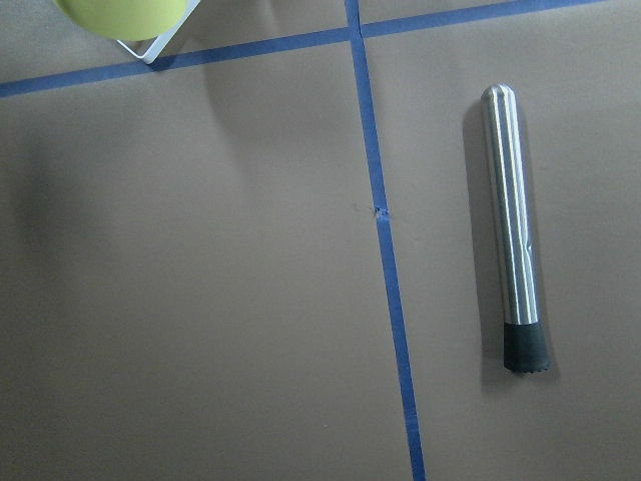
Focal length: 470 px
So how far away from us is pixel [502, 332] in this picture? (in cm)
Around 36.0 centimeters.
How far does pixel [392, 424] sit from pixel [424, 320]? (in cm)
Around 8.7 centimeters.
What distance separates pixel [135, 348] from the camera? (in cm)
Around 36.0 centimeters.
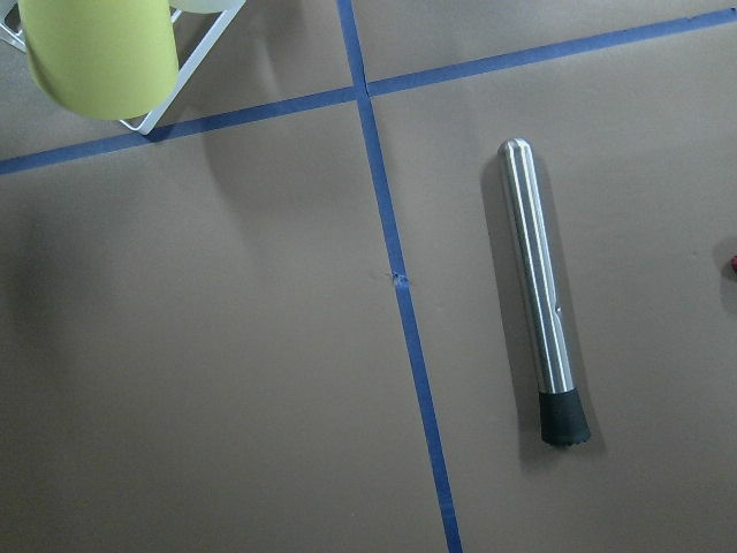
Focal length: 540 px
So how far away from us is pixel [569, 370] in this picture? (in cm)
Around 36.1 centimeters.
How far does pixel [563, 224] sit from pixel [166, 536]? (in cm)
Around 36.0 centimeters.
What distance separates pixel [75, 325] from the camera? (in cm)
Around 37.8 centimeters.
